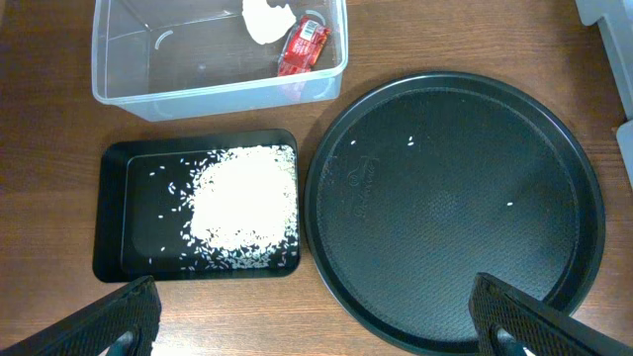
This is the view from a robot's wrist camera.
Any idea how far the point at (529, 98) is from the point at (272, 222) (millimetres)? -> About 380 millimeters.
Of the point at (35, 108) and the point at (529, 98), is the latter farther from the camera? -> No.
What is the distance between the camera and the point at (513, 228) (millimetres)? -> About 407 millimeters.
Determine whether the point at (35, 45) or the point at (272, 222) is closer to the camera. -> The point at (272, 222).
What depth does the camera see the point at (264, 259) at (millimetres)? -> About 427 millimeters.
How far into the scene is the point at (309, 64), counting from the camera (millimetres)? -> About 475 millimeters.
